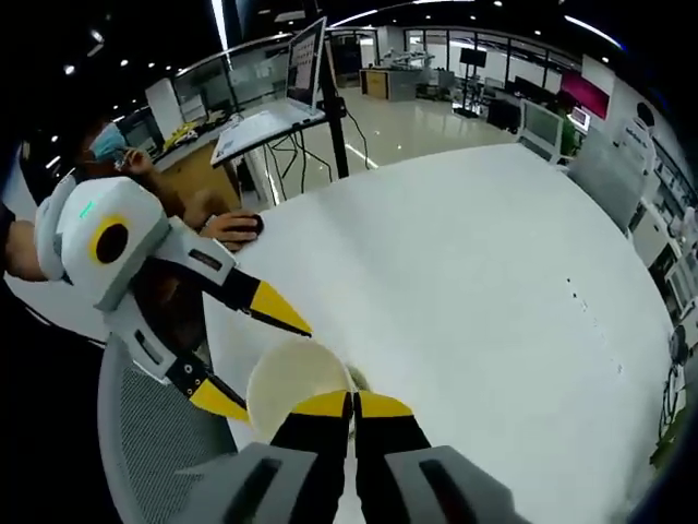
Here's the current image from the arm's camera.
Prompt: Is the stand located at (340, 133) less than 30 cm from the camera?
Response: no

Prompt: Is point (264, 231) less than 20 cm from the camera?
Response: no

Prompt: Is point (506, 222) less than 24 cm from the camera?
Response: no

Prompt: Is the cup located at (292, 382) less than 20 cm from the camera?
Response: yes

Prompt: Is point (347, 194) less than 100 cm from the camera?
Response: yes

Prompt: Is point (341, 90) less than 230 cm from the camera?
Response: no

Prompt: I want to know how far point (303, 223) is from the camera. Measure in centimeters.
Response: about 42.6 cm

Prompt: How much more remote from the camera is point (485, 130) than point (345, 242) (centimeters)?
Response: about 212.9 cm

